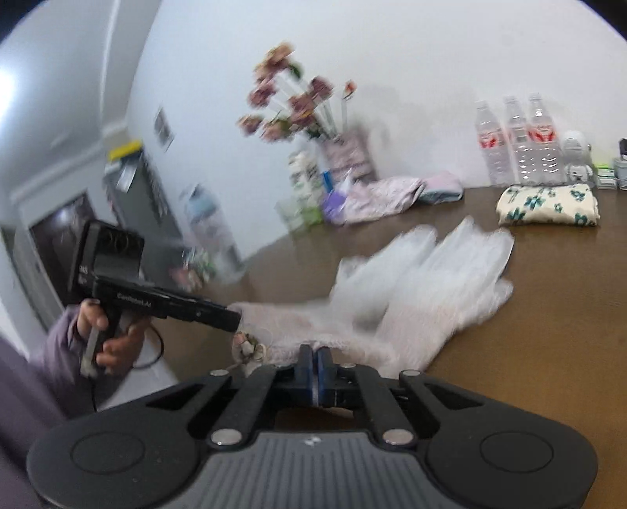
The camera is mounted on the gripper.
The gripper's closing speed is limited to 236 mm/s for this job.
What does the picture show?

A black gripper faces a brown table with a crumpled white plastic bag, flowers, cloths and clear bottles, while a hand on the left holds a black handheld device.

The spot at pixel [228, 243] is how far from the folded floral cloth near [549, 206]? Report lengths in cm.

63 centimeters

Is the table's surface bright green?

No, the table's surface is brown.

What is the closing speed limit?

236 mm/s

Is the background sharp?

No, the far side of the room on the left looks soft and blurry.

